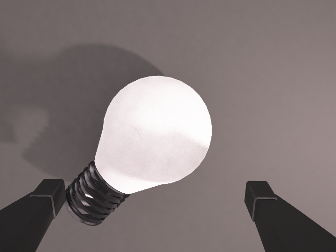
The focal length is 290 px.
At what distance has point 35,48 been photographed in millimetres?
151

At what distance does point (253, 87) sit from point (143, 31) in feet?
0.215

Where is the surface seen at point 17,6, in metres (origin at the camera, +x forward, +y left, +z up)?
(0.145, 0.075, 0.059)

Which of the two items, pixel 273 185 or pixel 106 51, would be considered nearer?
pixel 106 51

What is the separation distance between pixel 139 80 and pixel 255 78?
0.066 m

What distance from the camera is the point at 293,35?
149mm

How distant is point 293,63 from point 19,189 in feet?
0.568

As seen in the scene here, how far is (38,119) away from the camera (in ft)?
0.532

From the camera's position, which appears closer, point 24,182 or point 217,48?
point 217,48

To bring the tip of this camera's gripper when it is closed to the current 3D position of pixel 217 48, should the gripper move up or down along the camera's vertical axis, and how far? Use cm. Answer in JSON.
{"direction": "up", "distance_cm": 7.0}

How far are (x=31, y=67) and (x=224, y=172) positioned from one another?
122 mm

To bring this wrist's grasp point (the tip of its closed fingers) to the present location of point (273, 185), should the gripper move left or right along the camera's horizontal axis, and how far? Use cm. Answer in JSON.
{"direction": "right", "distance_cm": 7.0}

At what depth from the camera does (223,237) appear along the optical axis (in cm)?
18.6

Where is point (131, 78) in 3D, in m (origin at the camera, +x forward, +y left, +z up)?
(0.156, 0.020, 0.025)

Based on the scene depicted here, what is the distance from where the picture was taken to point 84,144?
167mm

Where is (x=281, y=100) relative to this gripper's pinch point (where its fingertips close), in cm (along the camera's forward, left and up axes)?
(2.7, -6.8, 4.4)

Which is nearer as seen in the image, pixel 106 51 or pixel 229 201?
pixel 106 51

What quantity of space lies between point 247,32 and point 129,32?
6.0cm

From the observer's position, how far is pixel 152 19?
0.147m

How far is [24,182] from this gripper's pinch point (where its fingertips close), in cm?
9.0

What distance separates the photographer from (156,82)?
12.3cm

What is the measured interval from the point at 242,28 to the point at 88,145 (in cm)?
10.5

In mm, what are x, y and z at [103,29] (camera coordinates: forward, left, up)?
(148, 33, 49)

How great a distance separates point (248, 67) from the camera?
0.154 meters

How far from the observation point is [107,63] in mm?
153
